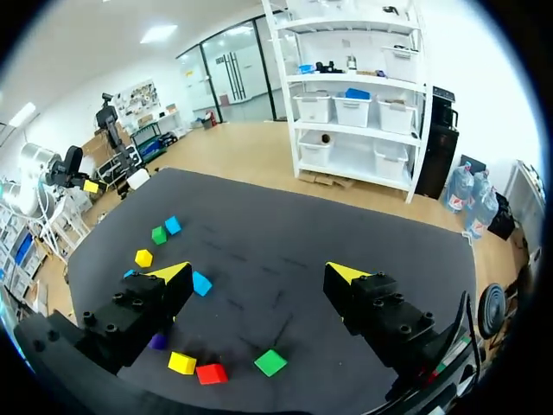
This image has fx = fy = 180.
From the viewpoint of this photo, the point at (257, 312) is 252 mm away.
Looking through the camera, the point at (371, 152) is about 1594 mm away.
The depth of the point at (349, 113) is 1141 mm.
Between the point at (258, 72) and the point at (345, 277), the one lying at greater depth is the point at (258, 72).
Behind the point at (295, 285), at a greater camera distance, sits the point at (392, 181), by 977 mm.
The vector from the point at (258, 72) to the point at (345, 277) has a length of 3672 mm.
As the crow flies, the point at (349, 113) to the point at (295, 285) is 1306 mm.
